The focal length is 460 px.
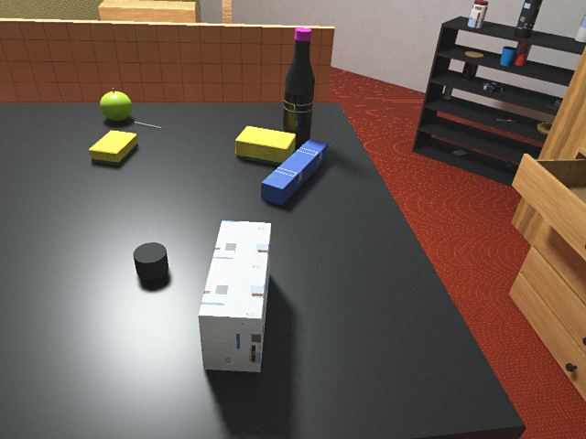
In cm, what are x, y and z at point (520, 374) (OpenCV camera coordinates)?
(75.9, 51.8, 151.9)

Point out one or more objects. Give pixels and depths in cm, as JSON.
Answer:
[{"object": "sponge", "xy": [113, 147], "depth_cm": 86.2}, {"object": "bottle", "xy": [299, 90], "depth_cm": 89.1}, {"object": "box", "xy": [294, 172], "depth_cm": 81.3}]

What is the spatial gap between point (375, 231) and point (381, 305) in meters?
0.164

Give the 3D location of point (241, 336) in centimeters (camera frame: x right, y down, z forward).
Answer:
(-5.4, 12.3, 47.8)

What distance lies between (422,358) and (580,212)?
0.911m

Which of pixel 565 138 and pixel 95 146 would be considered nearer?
pixel 95 146

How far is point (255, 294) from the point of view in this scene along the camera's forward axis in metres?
0.488

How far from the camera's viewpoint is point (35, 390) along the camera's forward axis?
1.580 feet

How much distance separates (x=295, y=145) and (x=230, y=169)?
0.537 ft

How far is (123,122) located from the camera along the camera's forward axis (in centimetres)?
101.8

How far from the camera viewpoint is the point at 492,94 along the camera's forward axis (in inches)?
94.05

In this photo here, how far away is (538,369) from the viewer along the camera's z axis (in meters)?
1.542

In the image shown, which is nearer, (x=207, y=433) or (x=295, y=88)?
(x=207, y=433)

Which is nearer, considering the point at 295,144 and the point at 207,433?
the point at 207,433

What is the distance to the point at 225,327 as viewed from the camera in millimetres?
471

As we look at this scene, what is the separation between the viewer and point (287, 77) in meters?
0.893

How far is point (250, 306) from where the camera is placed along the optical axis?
18.67 inches

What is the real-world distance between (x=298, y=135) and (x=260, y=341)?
1.831 feet
